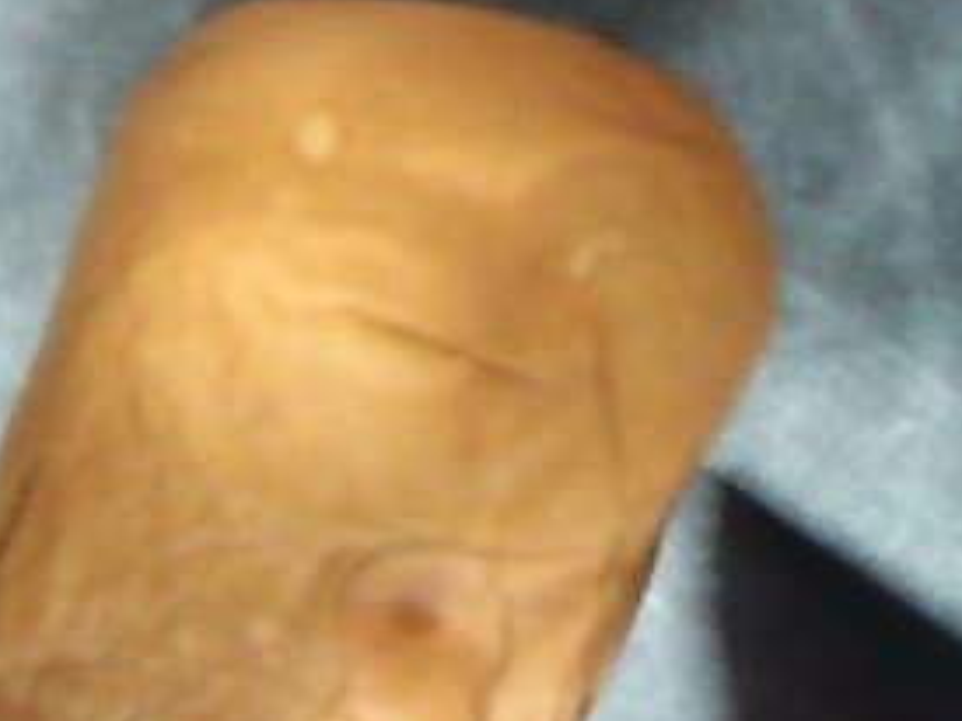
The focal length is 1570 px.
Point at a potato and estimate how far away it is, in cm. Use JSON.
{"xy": [407, 337], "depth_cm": 9.5}
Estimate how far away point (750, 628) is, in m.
0.102
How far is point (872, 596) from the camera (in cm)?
9.9
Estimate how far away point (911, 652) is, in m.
0.092
